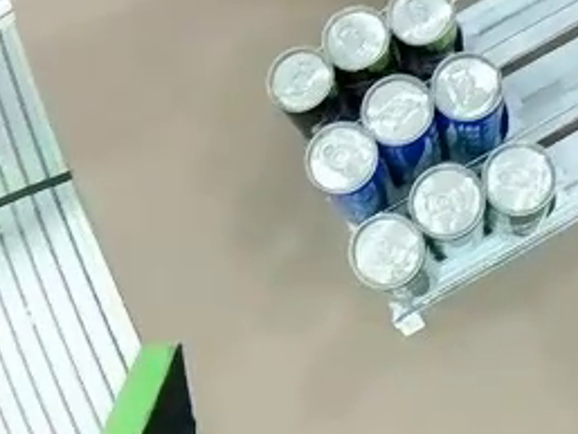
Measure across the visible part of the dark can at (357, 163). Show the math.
Real size ≈ 5.1 cm
Endpoints: (324, 195), (377, 146)
Size in the image = sqrt((377 - 324)^2 + (195 - 146)^2) = 72 px
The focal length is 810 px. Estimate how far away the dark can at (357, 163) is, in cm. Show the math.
Distance = focal length * real size / size in the image = 810 * 5.1 / 72 = 57.4 cm
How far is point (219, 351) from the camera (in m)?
0.693
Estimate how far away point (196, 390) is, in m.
0.687
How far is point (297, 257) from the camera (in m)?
0.705
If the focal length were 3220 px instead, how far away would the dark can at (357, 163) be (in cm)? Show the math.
Distance = focal length * real size / size in the image = 3220 * 5.1 / 72 = 228.1 cm
